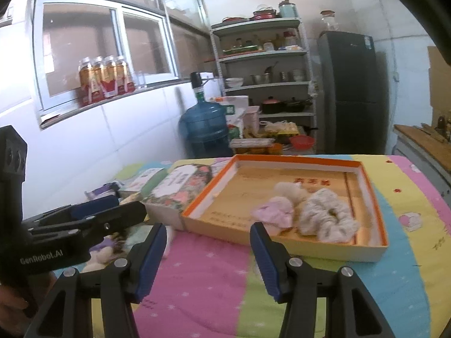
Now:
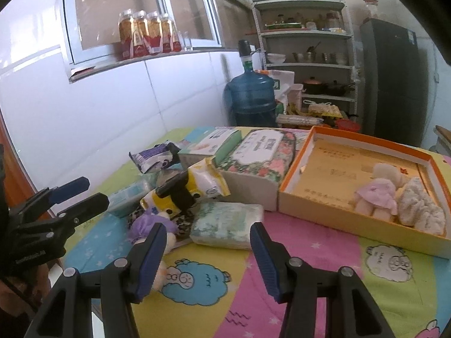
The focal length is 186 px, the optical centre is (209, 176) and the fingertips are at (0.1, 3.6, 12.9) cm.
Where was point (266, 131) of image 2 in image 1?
[185, 167]
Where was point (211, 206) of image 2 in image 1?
[137, 228]
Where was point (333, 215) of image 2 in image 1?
[222, 232]
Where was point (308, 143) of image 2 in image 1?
[226, 171]
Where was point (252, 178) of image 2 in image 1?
[161, 207]
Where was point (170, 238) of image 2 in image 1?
[107, 250]
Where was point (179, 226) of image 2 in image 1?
[117, 243]
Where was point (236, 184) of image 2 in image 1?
[152, 212]
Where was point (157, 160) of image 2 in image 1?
[105, 196]
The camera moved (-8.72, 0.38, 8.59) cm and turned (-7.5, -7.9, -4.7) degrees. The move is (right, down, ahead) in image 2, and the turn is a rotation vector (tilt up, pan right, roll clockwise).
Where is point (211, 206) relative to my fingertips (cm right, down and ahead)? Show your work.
Same point in image 1: (137, 228)
Lens distortion: too large to triangulate
Depth ≈ 22.2 cm
Right of the camera = (x - centre x) * depth / focal length = (211 - 209) * 22.2 / 186 = 0.2 cm
Down from the camera = (y - centre y) * depth / focal length = (206 - 176) * 22.2 / 186 = 3.6 cm
From the fingertips = (right, down, depth) - fingertips = (0.2, 3.6, 22.2) - (0.1, 3.6, 12.9) = (0.1, 0.0, 9.3) cm
Between the fingers? no
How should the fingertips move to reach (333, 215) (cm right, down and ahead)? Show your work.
Same point in image 1: (222, 232)
Lens distortion: too large to triangulate
Depth ≈ 16.5 cm
Right of the camera ≈ 13.4 cm
Down from the camera ≈ 4.2 cm
From the fingertips = (right, down, depth) - fingertips = (13.4, 4.2, 16.5) - (0.1, 3.6, 12.9) = (13.3, 0.6, 3.6) cm
Between the fingers? no
